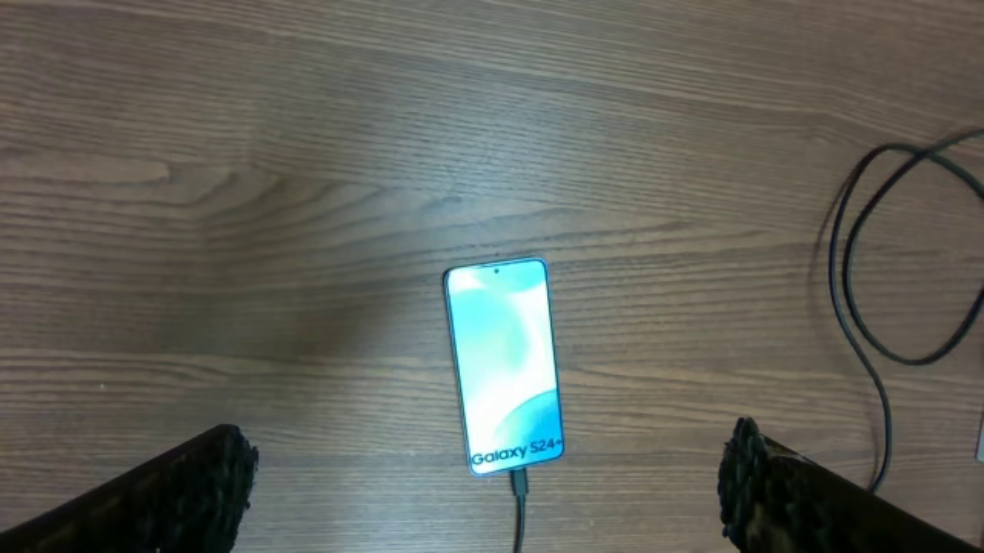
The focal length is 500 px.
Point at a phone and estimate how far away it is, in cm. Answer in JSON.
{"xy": [497, 292], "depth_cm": 36.2}
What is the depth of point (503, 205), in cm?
36.4
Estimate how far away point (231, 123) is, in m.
0.320
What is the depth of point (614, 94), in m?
0.372
